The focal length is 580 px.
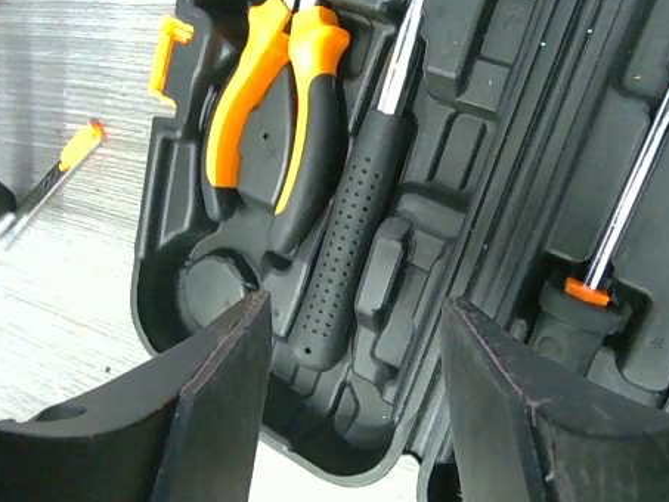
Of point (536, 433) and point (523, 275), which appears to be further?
point (523, 275)

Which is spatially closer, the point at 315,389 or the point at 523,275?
the point at 523,275

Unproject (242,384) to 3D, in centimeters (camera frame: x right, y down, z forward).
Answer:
(-1.8, 2.6, 11.5)

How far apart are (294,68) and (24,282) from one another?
0.245 meters

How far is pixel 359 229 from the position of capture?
21.5 cm

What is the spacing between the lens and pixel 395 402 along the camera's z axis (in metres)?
0.206

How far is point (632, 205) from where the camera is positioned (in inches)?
6.50

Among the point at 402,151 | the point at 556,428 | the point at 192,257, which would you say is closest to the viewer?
the point at 556,428

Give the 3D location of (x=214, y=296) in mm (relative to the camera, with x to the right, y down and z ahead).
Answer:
(-52, 20, 259)

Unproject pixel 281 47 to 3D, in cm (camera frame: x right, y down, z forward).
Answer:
(-2.0, -7.8, 22.2)

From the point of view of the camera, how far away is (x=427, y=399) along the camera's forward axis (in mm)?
201

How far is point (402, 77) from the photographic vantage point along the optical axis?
0.660 ft

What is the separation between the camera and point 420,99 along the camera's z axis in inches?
8.24

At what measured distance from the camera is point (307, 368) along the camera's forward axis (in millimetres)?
236

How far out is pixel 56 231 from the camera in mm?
339

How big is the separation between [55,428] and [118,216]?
0.263 meters

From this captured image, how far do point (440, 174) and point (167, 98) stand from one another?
0.386ft

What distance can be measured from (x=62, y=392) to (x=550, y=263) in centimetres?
30.2

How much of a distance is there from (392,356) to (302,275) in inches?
1.90

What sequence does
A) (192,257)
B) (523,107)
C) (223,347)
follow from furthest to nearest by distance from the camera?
(192,257) → (523,107) → (223,347)

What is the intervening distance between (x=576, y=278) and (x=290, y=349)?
4.56 inches

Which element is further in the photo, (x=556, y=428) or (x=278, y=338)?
(x=278, y=338)

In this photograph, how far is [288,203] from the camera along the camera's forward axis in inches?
8.70
